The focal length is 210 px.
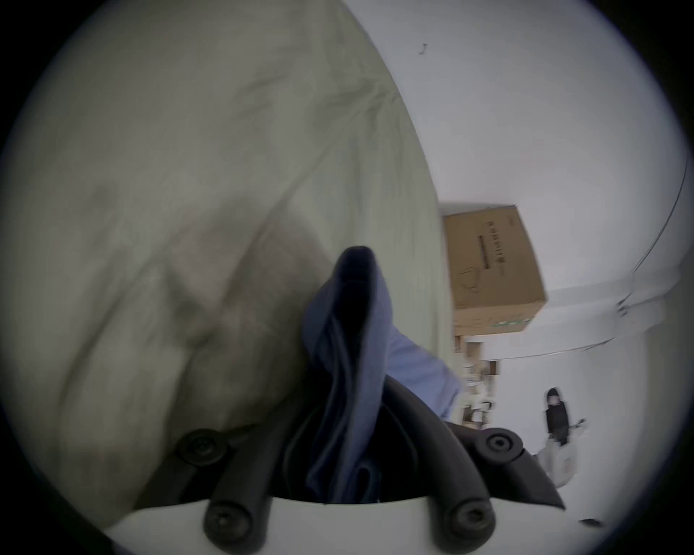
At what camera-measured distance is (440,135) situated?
0.72 meters

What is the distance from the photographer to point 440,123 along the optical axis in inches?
26.23

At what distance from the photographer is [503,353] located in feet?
7.72

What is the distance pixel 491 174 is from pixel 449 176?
23.7 centimetres

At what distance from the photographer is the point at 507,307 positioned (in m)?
0.75

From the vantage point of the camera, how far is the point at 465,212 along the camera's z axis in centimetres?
107.6

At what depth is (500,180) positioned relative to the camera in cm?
82.3

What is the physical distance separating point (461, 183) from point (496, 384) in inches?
111.87

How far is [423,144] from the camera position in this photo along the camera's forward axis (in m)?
0.79

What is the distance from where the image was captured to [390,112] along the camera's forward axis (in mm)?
404

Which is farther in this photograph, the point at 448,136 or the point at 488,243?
the point at 488,243

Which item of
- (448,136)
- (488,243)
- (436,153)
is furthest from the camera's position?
(488,243)

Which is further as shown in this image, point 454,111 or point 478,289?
point 478,289

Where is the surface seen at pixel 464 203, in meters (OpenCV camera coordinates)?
(0.689, -0.441, 1.033)

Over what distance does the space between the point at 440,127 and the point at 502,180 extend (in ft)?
1.52

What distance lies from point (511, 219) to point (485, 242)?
0.24 metres

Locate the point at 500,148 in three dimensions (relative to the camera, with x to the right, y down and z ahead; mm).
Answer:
(725, -619, 666)

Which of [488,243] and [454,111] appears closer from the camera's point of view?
[454,111]

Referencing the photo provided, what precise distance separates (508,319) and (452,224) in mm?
630

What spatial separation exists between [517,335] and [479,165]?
282.2 cm

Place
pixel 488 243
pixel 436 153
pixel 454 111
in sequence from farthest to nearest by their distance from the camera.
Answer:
pixel 488 243
pixel 436 153
pixel 454 111

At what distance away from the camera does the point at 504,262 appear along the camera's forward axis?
82.3 cm

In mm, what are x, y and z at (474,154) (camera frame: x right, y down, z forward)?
(615, -598, 752)
